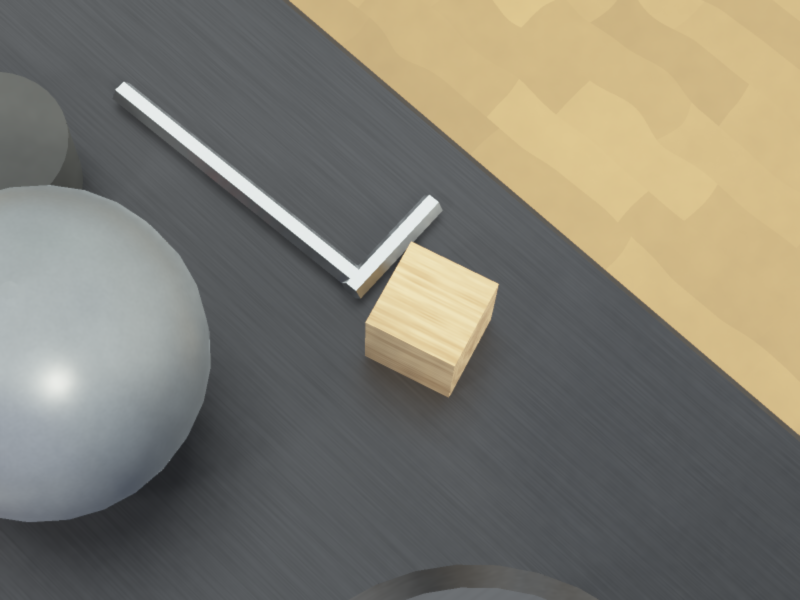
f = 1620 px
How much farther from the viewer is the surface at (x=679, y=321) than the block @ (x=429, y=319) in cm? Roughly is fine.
99 cm.
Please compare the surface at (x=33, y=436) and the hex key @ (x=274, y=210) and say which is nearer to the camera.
The surface at (x=33, y=436).
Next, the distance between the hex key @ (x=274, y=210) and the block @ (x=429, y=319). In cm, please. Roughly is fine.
5 cm.
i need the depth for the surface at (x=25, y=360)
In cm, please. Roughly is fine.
29 cm.
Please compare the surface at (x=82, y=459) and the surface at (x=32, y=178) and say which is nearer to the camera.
The surface at (x=82, y=459).
